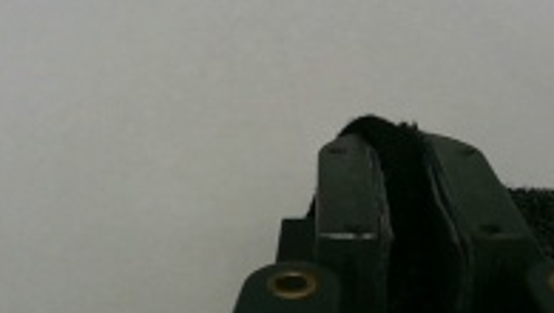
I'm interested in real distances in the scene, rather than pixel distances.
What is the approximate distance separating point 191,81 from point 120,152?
1.22 inches

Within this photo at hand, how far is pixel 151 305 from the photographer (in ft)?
0.512

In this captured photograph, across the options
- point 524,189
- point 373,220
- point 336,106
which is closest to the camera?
point 373,220

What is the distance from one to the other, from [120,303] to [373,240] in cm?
9.6

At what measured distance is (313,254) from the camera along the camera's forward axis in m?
0.081

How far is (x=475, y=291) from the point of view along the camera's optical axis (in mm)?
77

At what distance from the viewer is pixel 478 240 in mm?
76

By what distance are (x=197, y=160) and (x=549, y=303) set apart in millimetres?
124

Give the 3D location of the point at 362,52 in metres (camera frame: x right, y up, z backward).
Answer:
(0.028, 0.033, -0.196)

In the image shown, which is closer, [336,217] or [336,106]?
[336,217]

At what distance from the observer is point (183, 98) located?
19.0cm

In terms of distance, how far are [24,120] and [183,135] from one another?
0.154 feet

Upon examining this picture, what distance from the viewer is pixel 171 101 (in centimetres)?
18.9

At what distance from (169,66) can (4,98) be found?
0.049 meters

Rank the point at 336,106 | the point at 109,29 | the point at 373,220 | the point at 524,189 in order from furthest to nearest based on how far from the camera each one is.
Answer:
the point at 109,29, the point at 336,106, the point at 524,189, the point at 373,220

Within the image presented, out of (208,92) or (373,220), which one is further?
(208,92)

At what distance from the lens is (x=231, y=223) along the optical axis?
0.167 m

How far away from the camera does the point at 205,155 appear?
17.9cm

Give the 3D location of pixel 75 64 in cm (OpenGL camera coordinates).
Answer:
(-6.2, 2.9, -19.9)

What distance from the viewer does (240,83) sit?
0.191 metres

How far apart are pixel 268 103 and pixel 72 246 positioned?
67 millimetres

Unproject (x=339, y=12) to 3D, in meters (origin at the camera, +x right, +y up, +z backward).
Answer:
(0.021, 0.048, -0.205)

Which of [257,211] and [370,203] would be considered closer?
[370,203]
